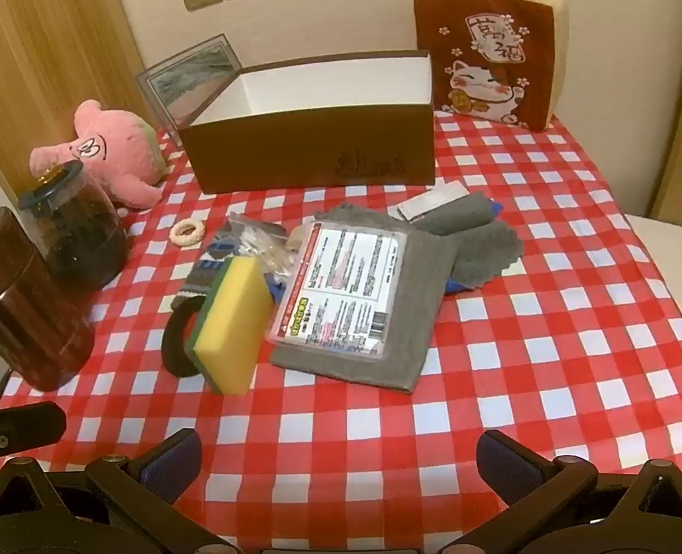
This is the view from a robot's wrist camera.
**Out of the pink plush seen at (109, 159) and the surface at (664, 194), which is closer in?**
the pink plush seen at (109, 159)

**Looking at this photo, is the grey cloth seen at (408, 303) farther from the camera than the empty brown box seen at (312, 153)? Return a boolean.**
false

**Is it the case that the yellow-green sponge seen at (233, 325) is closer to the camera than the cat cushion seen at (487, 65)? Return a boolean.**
true

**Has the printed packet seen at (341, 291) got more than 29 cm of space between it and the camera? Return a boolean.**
true

